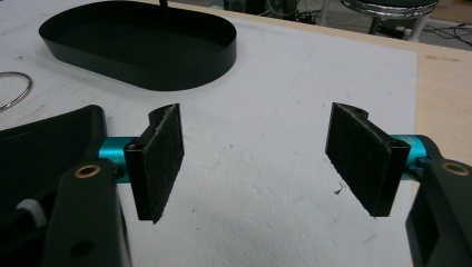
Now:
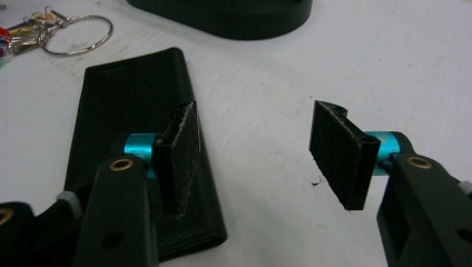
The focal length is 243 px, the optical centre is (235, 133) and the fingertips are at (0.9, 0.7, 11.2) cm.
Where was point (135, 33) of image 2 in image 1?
[56, 89]
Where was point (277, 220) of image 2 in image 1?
out of view
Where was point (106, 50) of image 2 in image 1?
[20, 110]
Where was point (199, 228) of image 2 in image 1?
out of view
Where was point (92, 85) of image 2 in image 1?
out of view
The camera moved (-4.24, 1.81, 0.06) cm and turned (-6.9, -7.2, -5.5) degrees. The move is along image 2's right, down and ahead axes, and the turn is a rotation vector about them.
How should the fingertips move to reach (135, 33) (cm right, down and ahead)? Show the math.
Match in image 1: (56, 89)
Lens distortion: small
Without the rotation = (56, 89) rotated by (6.9, 7.2, 5.5) degrees = (101, 48)
Parallax in x = 101 - 135 = -34 px
Pixels from centre = 101 - 235 = -134 px
Depth = (focal length * move right - pixels from centre * move ahead) / parallax = (243 * (-4.24) - (-134) * 0.06) / (-34) = (-1030.32 - (-8.04)) / (-34) = -1022.28 / (-34) = 30.1 cm
Right of the camera ~ -12.5 cm
Down from the camera ~ -12.4 cm
Offset = (right, down, depth) - fingertips = (-12.5, -12.4, 30.1) - (0.9, 0.7, 11.2) = (-13.4, -13.1, 18.9) cm
Between the fingers? no
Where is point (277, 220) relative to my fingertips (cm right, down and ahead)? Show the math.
Match in image 1: out of view, so can't triangulate
Depth by eye ~ 14.9 cm
Right of the camera = (x - centre x) * depth / focal length = (277 - 235) * 14.9 / 243 = 2.6 cm
Down from the camera = (y - centre y) * depth / focal length = (220 - 133) * 14.9 / 243 = 5.3 cm
Offset = (right, down, depth) - fingertips = (2.6, 5.3, 14.9) - (0.9, 0.7, 11.2) = (1.7, 4.6, 3.7) cm
Between the fingers? no
